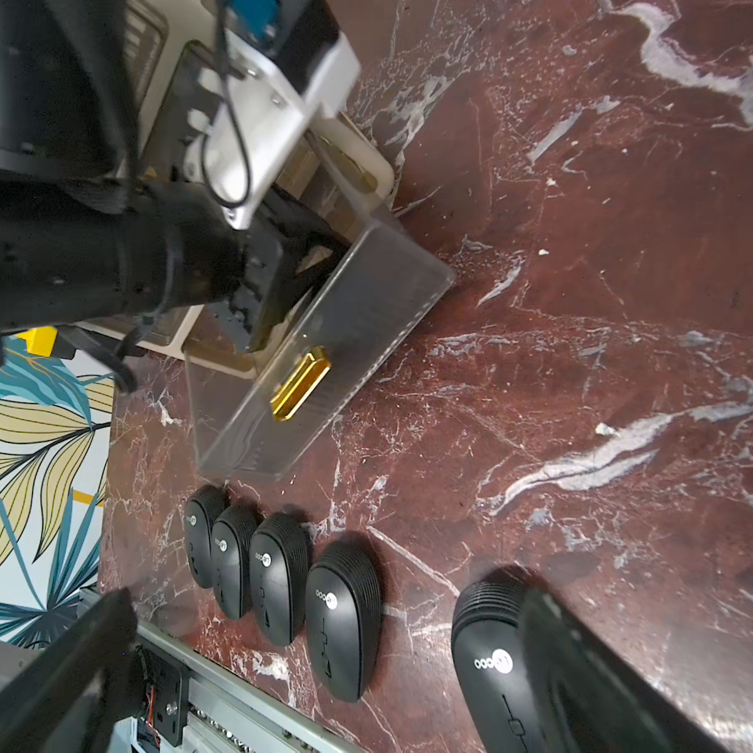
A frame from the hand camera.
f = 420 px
Q1. With the gripper held still, toward which side of the image should the mice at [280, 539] be moved to come in line with it?
A1. right

Q2. Say left or right: where is the gripper relative to the mouse in the picture?
A2. left

Q3. moving the gripper 9 centimetres forward: do the fingertips end up past the mice? Answer yes or no.
A3. no

Q4. moving the gripper 8 centimetres forward: do the fingertips end up past the mouse? Answer yes or no.
A4. no

